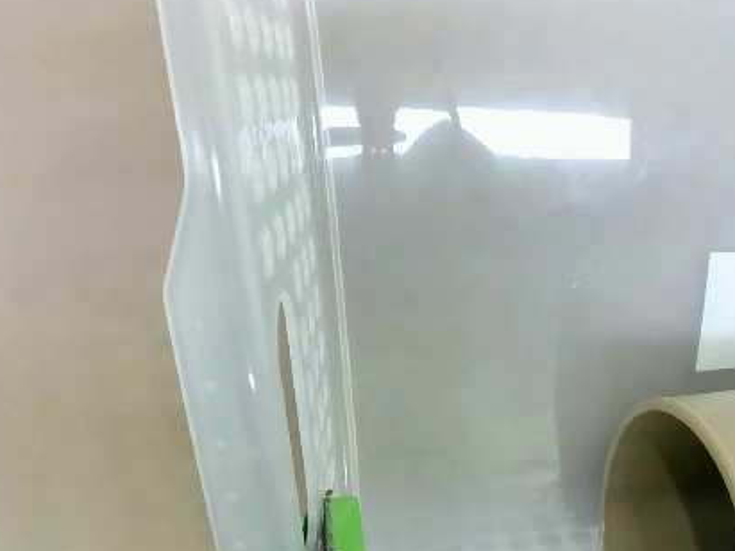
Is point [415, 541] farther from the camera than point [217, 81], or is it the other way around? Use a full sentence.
Between point [415, 541] and point [217, 81], the object deeper in the scene is point [415, 541].
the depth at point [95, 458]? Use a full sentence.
The picture puts point [95, 458] at a depth of 18.5 centimeters.
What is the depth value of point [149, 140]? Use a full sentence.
The estimated depth of point [149, 140] from the camera is 15.7 centimeters.
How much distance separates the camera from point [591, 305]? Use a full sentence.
The camera is separated from point [591, 305] by 17.2 centimeters.
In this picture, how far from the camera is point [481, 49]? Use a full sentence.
The camera's distance to point [481, 49] comes out to 15.5 centimeters.
